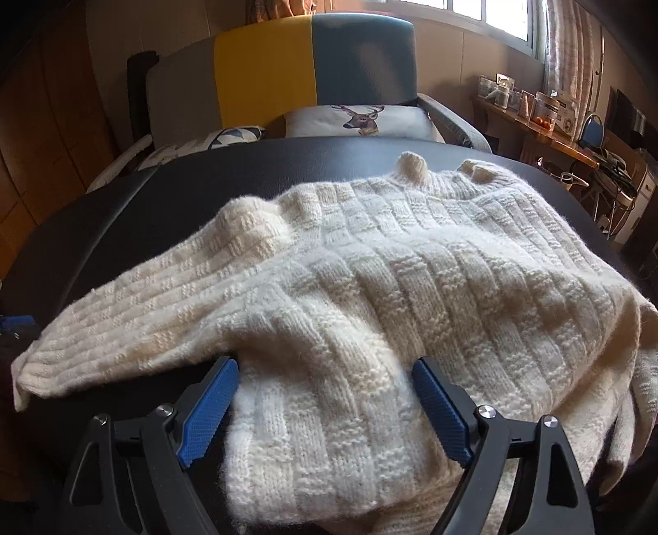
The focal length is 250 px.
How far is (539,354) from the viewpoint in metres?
0.092

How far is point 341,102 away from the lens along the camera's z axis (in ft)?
2.204

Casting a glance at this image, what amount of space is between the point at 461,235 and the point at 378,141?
294 mm

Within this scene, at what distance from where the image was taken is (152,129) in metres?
0.701

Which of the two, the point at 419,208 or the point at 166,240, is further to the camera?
the point at 166,240

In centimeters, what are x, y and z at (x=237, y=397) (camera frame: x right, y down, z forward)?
(-4.4, 5.4, 11.5)

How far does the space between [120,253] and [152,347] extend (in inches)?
7.79

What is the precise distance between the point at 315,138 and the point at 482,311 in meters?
0.372

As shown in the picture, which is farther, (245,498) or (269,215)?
(269,215)

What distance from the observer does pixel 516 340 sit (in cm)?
10.1

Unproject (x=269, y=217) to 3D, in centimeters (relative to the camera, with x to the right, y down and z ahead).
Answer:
(-4.3, -5.6, 18.9)

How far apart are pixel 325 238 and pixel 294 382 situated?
9.5cm

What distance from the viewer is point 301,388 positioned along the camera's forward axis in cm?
10.9

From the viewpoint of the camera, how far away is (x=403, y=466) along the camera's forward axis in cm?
8.0

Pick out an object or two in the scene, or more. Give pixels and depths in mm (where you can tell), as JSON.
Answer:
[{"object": "cream knit sweater", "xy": [391, 268], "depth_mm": 123}, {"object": "far-wall shelf clutter", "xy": [535, 107]}, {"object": "black padded table", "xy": [165, 198], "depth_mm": 303}]

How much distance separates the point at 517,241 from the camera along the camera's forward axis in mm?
135

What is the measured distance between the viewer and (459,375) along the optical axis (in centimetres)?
10.4
